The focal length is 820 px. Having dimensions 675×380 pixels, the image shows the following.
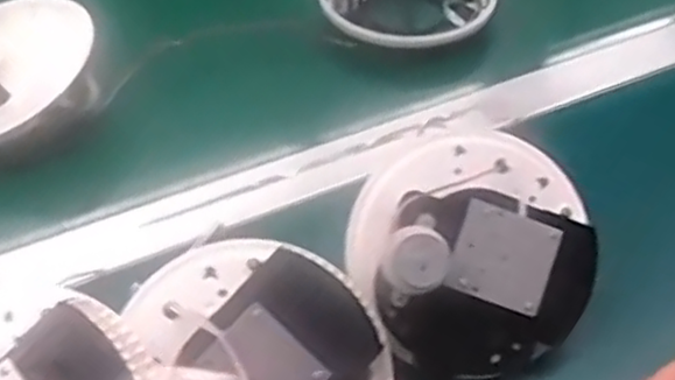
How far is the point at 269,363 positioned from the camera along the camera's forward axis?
0.34 meters

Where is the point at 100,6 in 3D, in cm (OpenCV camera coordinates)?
(-33.6, -26.1, 120.5)

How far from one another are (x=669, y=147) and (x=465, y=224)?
0.829ft

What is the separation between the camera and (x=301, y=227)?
0.49 metres

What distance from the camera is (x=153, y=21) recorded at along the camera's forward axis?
1232 mm

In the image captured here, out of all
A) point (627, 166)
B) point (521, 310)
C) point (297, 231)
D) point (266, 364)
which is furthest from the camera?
point (627, 166)

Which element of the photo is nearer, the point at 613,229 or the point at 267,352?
the point at 267,352

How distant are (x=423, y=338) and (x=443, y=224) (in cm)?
5.9

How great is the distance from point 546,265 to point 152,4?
0.95 metres

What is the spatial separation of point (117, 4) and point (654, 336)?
2.903 ft

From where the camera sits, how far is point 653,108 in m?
0.56

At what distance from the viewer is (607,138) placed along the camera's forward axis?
0.57 metres

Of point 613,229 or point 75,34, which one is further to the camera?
point 613,229

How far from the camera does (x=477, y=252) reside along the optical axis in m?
0.39

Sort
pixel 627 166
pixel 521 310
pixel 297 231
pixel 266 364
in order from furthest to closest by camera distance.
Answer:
pixel 627 166
pixel 297 231
pixel 521 310
pixel 266 364

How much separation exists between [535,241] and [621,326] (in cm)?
30.0

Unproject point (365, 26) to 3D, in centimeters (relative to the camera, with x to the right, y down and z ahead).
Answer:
(2.1, -11.9, 60.2)

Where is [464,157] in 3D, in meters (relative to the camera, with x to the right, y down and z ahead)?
(0.066, -0.016, 0.420)

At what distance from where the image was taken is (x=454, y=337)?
0.40 metres

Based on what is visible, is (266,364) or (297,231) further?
(297,231)

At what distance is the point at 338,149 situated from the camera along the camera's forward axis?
531 millimetres

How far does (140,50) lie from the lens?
4.196ft

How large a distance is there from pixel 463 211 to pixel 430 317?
0.06m
